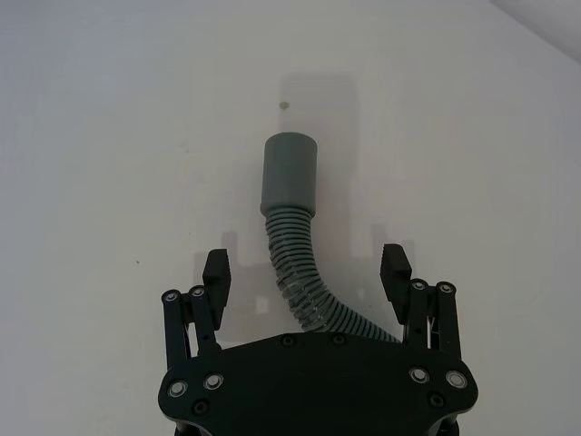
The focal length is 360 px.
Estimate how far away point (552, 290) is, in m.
0.192
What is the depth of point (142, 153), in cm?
20.9
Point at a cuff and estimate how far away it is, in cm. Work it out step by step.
Pixel: (288, 174)
Edge pixels: (262, 173), (315, 175)
Span in the image = sqrt((315 - 262)**2 + (175 - 173)**2) = 53 px
Physical span ~ 2.7 cm
Depth = focal length * physical span / span in the image = 360 * 2.7 / 53 = 18.3 cm
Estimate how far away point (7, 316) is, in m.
0.188
